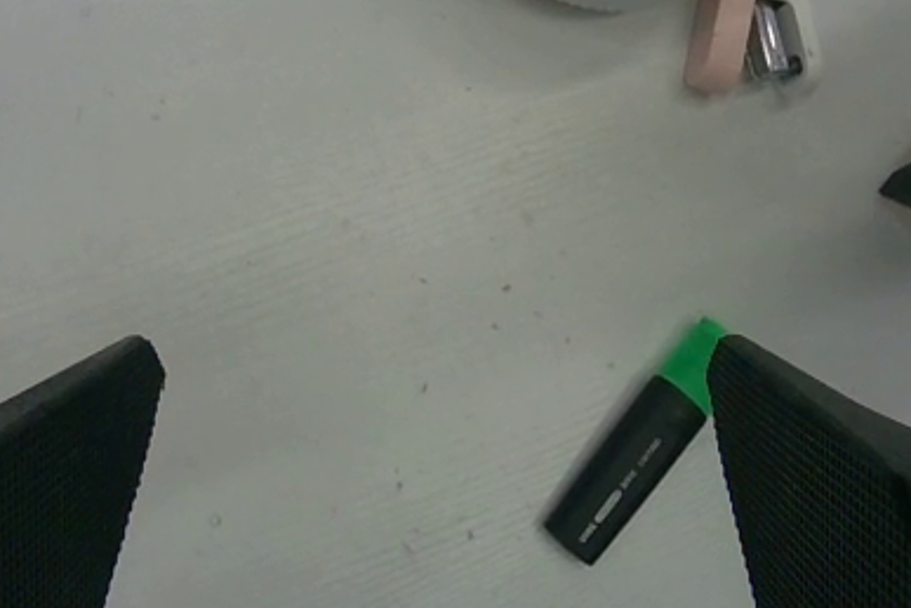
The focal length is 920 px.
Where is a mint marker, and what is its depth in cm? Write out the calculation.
Pixel: (665, 415)
Edge pixels: (620, 420), (672, 460)
Size in the image = sqrt((672 - 620)**2 + (460 - 420)**2) = 66 px
Physical size ~ 2.5 cm
Depth = focal length * physical size / size in the image = 920 * 2.5 / 66 = 34.8 cm
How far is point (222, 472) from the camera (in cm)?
31.8
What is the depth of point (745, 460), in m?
0.131
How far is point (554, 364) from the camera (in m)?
0.358
